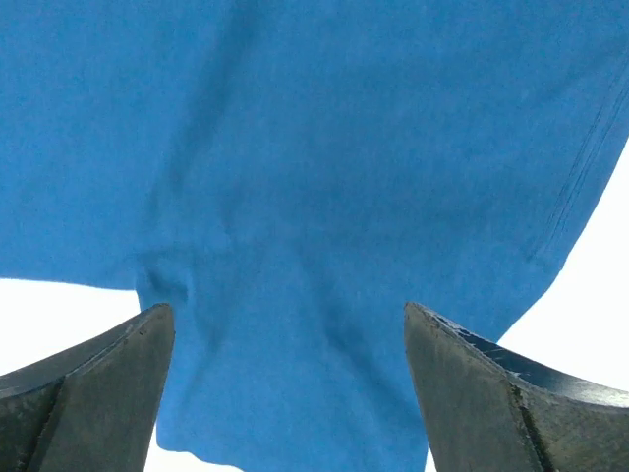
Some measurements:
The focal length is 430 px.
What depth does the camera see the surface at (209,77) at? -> 8.3 in.
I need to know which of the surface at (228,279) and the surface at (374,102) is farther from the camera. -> The surface at (228,279).
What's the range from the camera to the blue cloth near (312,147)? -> 8.5 in.
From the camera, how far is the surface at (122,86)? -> 8.5 in.
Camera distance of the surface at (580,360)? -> 8.8 in.
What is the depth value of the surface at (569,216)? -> 8.2 in.
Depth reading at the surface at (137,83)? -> 8.5 in.
